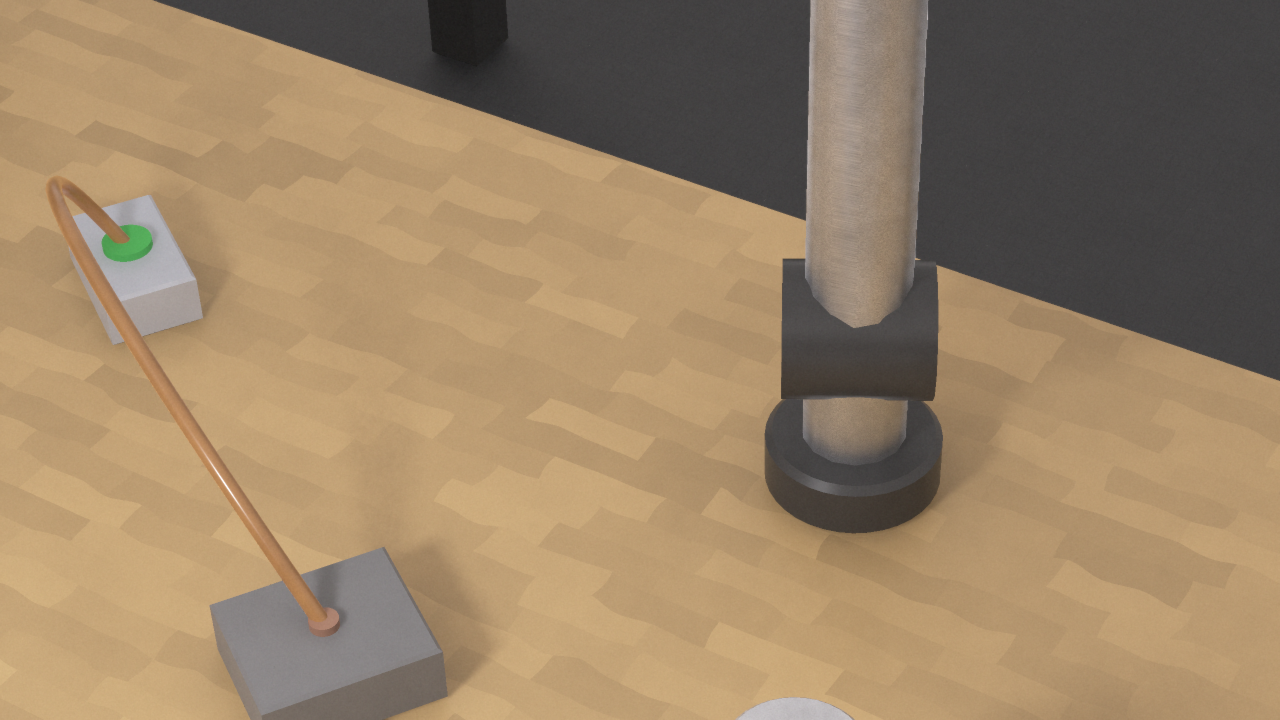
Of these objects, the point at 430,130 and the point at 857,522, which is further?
the point at 430,130

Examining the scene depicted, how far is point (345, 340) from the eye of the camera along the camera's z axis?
153.1cm

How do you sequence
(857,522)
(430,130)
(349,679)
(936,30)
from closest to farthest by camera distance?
(349,679) → (857,522) → (430,130) → (936,30)

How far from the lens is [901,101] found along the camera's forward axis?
1.248 meters

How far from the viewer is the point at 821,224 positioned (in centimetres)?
130.0

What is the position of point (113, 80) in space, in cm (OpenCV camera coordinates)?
(-35.3, -18.7, 174.2)

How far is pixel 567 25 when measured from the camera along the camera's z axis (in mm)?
3155

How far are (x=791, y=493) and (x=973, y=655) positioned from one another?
0.136m

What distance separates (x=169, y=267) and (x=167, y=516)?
18.1cm

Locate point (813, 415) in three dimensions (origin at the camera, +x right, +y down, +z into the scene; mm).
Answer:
(92, 29, 1380)

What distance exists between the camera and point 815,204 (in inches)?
51.04

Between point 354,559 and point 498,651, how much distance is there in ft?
0.289

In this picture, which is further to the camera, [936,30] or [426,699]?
[936,30]

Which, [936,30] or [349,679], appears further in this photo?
[936,30]

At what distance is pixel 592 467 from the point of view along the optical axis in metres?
1.442

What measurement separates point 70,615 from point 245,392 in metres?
0.189

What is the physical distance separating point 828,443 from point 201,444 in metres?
0.331

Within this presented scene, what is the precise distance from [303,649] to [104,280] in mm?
218

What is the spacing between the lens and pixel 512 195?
64.34 inches

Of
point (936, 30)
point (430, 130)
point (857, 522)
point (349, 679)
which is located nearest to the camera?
point (349, 679)

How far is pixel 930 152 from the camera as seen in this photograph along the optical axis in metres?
2.940

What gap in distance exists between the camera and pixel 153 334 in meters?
1.539

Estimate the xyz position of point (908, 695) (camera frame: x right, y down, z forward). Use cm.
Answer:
(13.5, 16.9, 130.9)
